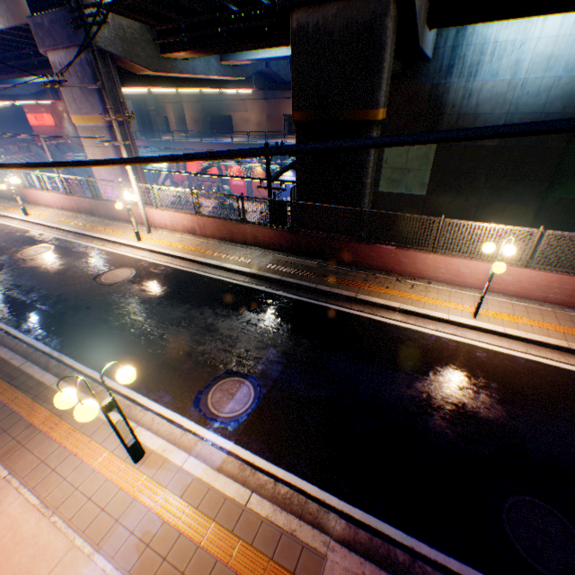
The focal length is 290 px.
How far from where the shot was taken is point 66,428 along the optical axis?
5.87m

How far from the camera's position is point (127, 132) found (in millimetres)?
16219

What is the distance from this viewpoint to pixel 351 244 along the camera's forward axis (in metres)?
10.7

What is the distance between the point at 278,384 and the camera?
686cm

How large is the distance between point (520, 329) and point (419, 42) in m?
10.7

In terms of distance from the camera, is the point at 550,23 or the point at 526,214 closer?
the point at 550,23

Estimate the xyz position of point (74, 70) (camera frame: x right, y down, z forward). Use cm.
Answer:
(-1070, -1088, 1442)

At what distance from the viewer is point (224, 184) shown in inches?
1512

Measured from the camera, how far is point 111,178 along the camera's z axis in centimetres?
1731

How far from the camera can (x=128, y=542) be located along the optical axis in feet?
14.1

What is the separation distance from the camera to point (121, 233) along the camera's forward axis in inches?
584

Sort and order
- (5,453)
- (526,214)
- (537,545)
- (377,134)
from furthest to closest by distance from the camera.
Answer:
(526,214), (377,134), (5,453), (537,545)

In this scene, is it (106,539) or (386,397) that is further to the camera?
(386,397)

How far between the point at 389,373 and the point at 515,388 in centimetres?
275

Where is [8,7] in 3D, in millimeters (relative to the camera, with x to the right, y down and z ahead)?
(-14782, -14830, 15234)

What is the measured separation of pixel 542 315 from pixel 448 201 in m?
12.2

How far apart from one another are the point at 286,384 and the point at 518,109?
18.5 meters

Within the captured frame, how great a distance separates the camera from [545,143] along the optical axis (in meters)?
15.0

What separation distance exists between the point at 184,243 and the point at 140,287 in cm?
343

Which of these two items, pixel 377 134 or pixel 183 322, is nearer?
pixel 183 322

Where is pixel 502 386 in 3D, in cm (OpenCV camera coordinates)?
(495, 228, 661)

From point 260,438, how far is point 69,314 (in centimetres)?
791

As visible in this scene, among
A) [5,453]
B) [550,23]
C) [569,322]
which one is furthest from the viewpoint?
[550,23]
